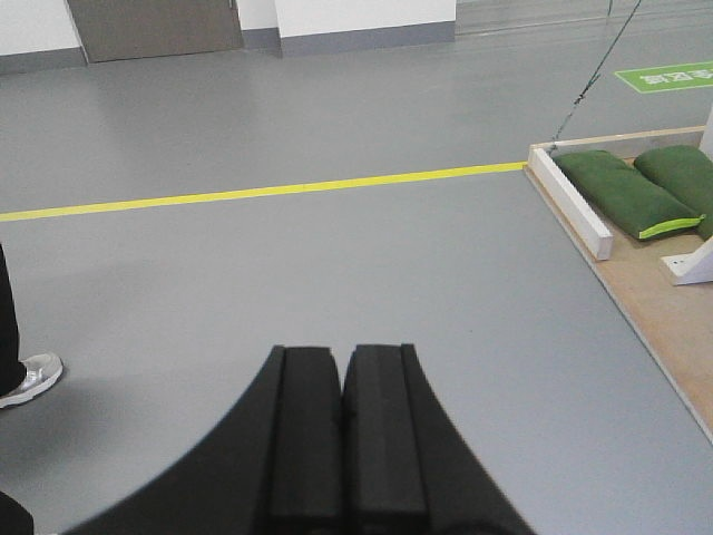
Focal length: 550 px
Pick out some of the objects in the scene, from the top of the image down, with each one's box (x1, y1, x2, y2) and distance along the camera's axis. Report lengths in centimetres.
- wooden frame: [525, 127, 713, 442]; 125.3 cm
- green sandbag: [634, 145, 713, 240]; 159.1 cm
- green sandbag: [554, 150, 701, 241]; 147.6 cm
- gray shoe: [0, 353, 64, 408]; 127.1 cm

